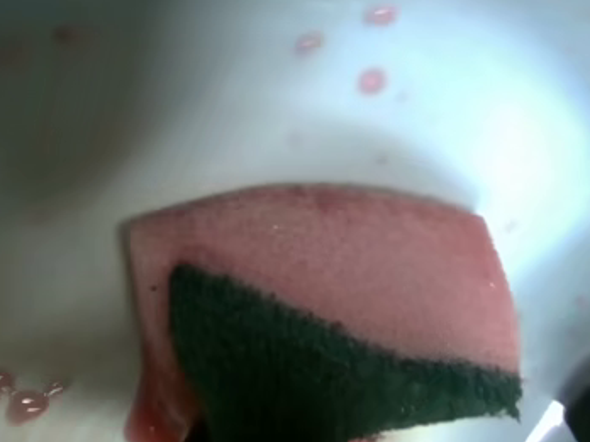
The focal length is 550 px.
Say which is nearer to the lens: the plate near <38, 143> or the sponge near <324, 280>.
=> The plate
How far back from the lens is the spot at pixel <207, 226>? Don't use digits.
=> Three inches
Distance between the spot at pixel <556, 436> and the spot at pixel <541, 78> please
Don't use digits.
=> Four inches
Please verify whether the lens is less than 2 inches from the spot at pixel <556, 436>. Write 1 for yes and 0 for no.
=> 0
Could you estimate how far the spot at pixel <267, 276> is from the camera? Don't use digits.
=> Three inches
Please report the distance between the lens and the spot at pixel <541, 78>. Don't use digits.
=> Three inches
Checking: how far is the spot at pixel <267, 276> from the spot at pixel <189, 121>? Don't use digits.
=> One inch
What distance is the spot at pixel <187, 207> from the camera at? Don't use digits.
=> Three inches
